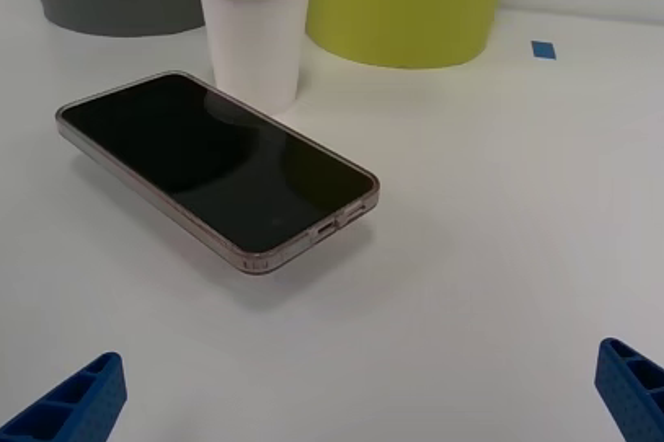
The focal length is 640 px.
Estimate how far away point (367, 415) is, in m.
0.232
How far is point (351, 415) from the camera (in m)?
0.232
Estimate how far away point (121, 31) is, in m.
0.508
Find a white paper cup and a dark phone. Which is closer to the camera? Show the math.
White paper cup: pixel (253, 26), depth ≈ 37.2 cm
Dark phone: pixel (250, 190), depth ≈ 28.2 cm
Compare the depths: 28.2 < 37.2
Closer to the camera: dark phone
